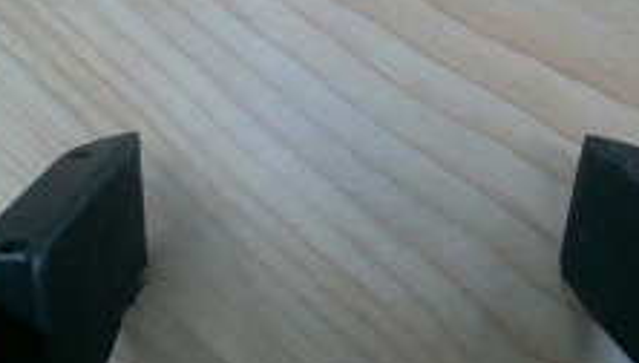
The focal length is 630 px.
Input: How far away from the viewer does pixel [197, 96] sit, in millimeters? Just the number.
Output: 121
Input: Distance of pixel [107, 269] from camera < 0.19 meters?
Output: yes
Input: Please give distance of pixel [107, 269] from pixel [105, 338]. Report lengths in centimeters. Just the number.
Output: 0.9
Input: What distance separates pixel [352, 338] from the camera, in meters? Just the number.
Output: 0.102
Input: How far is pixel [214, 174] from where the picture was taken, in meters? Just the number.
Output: 0.113
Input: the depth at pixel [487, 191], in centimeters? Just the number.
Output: 11.4
